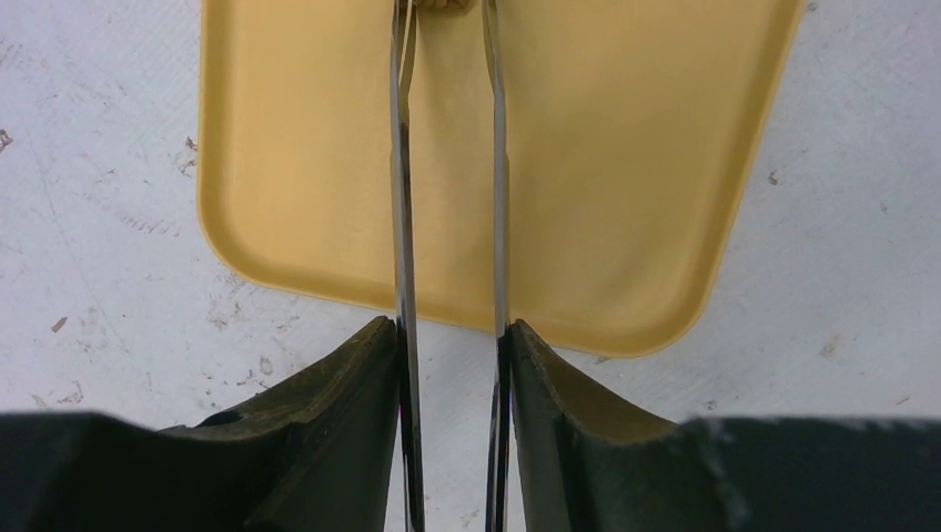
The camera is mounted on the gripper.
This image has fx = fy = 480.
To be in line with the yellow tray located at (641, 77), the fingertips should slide 7.2 centimetres to the right.
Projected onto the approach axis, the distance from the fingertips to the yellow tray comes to 9.8 centimetres.
